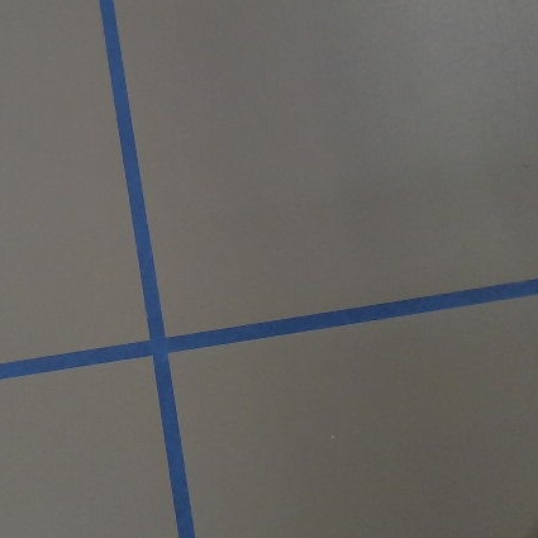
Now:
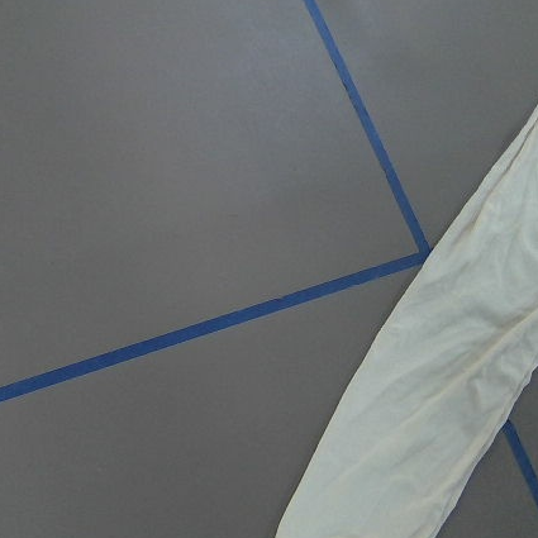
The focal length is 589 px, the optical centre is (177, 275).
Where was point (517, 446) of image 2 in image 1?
out of view
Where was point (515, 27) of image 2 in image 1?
out of view
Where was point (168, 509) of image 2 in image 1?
[407, 496]
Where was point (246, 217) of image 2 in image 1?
out of view
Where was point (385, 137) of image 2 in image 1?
out of view
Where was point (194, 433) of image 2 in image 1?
[446, 417]
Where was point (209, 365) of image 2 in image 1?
[473, 341]
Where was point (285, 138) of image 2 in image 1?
out of view
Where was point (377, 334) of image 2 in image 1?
out of view
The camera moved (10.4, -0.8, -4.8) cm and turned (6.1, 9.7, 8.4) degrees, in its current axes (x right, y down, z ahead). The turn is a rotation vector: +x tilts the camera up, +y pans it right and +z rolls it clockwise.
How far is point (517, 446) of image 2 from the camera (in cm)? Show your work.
Match in image 1: out of view, so can't triangulate
Depth ≈ 44.8 cm
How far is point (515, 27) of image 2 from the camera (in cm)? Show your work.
Match in image 1: out of view, so can't triangulate
Depth ≈ 56.2 cm
